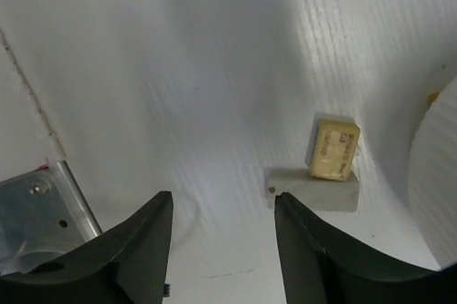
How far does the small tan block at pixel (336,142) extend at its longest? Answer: 1.3 inches
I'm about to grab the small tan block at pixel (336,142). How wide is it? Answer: 0.9 inches
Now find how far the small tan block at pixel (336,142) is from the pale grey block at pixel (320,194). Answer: 1.3 inches
